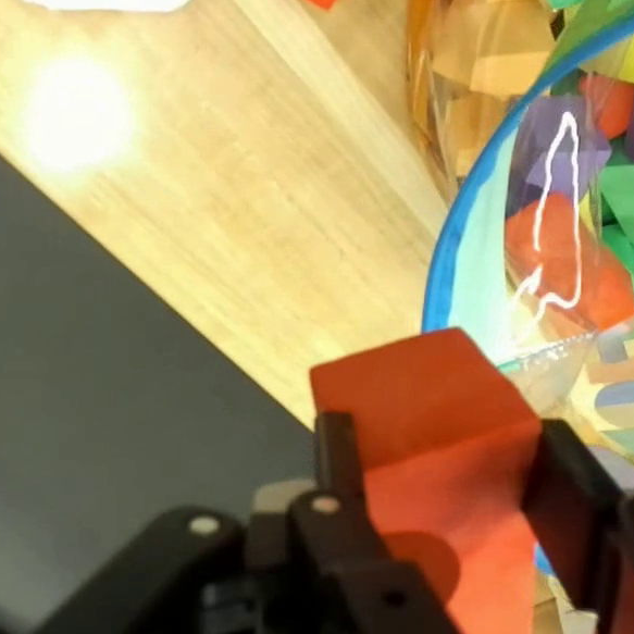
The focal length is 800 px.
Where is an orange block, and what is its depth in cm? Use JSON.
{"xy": [449, 426], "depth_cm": 15.9}
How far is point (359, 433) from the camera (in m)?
0.161
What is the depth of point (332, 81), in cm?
46.7
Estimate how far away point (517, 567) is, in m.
0.174
